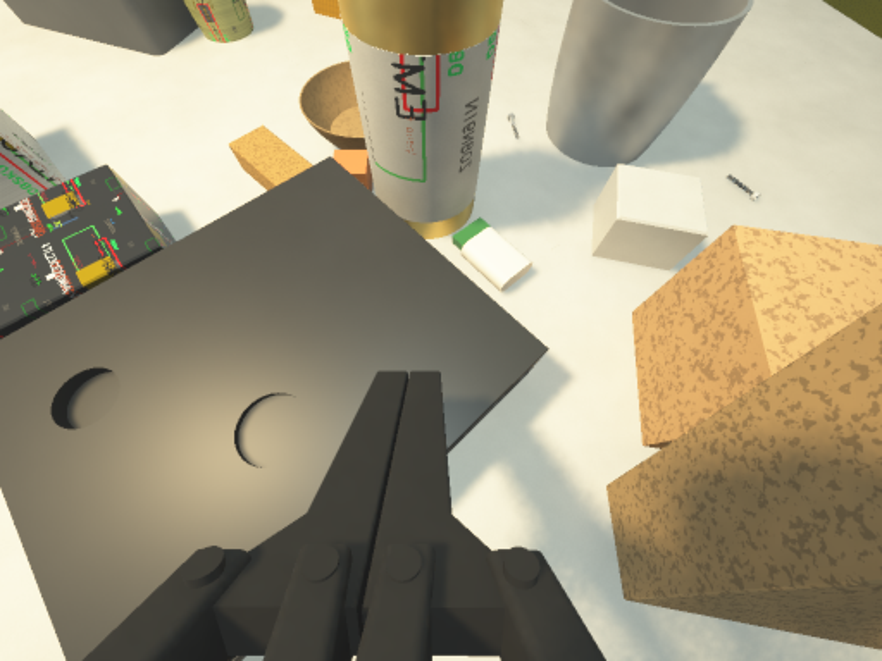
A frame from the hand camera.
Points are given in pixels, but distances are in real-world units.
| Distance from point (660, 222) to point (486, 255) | 0.093m |
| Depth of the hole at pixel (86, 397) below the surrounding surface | 0.006m |
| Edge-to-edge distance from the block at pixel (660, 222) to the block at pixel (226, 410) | 0.088m |
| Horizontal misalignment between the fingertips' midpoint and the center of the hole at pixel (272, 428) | 0.053m |
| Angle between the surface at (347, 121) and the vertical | 89 degrees |
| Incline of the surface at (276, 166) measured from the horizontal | 0 degrees |
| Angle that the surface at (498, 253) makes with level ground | 0 degrees |
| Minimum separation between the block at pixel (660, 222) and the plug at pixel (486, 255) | 0.041m |
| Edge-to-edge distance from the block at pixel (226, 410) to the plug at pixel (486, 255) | 0.025m |
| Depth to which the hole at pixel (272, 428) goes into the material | 0.003m |
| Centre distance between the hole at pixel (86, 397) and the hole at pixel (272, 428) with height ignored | 0.074m |
